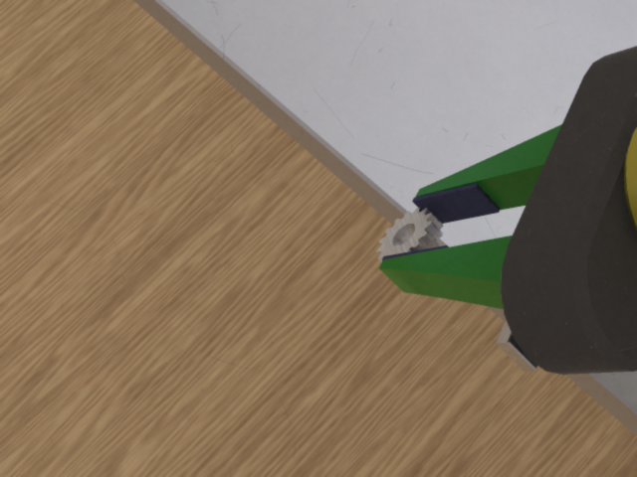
Can you measure the surface at <596, 140> to the gear at <411, 234>, in metres?
=> 0.119 meters
Depth ordering question: the surface at <627, 108> in front of the gear at <411, 234> relative to the camera? Yes or no?
=> Yes
Tell me the distance from the camera to the surface at <347, 255>. Give it in metres.
=> 1.341 meters
From where this photo was taken, how far away is the surface at <503, 414>, in metres?
=> 1.272 meters
How much distance lies between the surface at <207, 240> and the surface at <503, 414>, point to point, in metres?
=> 0.404 meters
